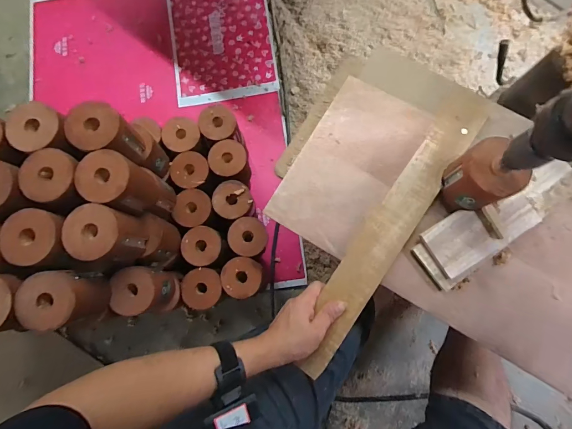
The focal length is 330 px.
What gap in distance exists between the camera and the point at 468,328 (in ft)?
1.581

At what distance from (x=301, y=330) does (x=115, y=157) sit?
357mm

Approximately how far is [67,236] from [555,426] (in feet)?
3.423

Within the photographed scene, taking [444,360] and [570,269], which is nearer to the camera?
[570,269]

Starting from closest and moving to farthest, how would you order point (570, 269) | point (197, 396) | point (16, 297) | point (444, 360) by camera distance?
point (197, 396) < point (16, 297) < point (570, 269) < point (444, 360)

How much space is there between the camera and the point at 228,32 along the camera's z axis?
0.925m

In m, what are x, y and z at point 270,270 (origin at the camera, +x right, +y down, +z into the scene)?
(-0.039, 0.139, 0.834)

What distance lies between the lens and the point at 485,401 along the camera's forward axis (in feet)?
1.762

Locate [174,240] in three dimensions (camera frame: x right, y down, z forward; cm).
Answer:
(-21.5, 5.1, 64.4)

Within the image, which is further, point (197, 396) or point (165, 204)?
point (165, 204)

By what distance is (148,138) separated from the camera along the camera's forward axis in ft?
1.933

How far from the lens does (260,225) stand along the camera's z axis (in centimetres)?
67.0

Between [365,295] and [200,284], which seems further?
[200,284]

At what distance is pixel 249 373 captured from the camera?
0.408 metres

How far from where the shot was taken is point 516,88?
551mm

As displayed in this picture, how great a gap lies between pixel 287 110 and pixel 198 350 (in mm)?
678

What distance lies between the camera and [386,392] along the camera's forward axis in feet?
2.539

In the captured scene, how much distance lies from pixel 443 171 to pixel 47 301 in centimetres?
59.0

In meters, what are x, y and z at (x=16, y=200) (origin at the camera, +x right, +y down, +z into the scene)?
(-0.380, -0.019, 0.472)

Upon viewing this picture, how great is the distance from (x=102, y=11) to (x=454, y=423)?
1.292 metres

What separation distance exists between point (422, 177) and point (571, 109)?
8.75 inches

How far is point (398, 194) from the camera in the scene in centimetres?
50.5

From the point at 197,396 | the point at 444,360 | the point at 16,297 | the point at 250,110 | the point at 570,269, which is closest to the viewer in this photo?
the point at 197,396
